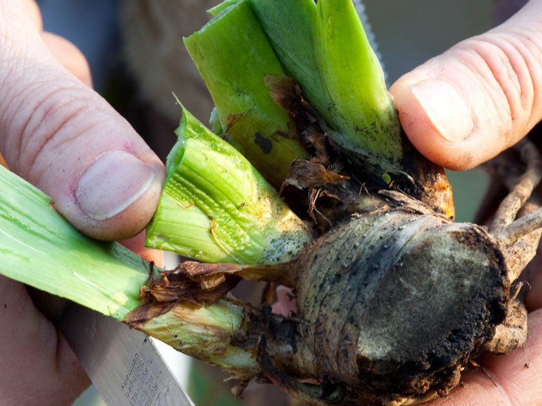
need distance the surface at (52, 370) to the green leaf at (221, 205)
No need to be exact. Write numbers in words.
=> Fifty-five millimetres
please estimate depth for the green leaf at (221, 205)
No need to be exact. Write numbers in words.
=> Two hundred sixty-seven millimetres
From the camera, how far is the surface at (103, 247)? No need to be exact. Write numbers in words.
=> Two hundred sixty millimetres
